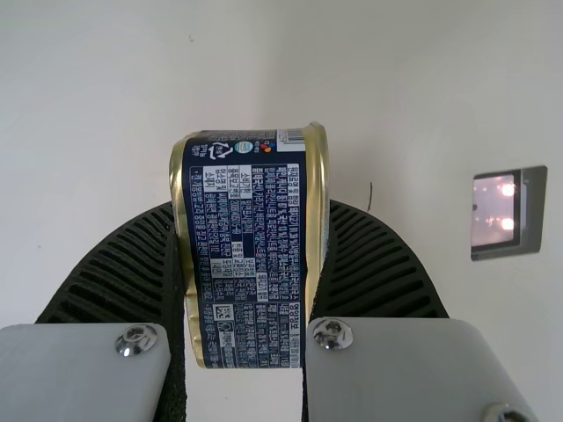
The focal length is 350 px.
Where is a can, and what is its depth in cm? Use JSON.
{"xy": [249, 189], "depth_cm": 9.9}
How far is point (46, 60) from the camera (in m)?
0.181
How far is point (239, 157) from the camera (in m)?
0.098
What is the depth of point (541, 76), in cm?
20.9
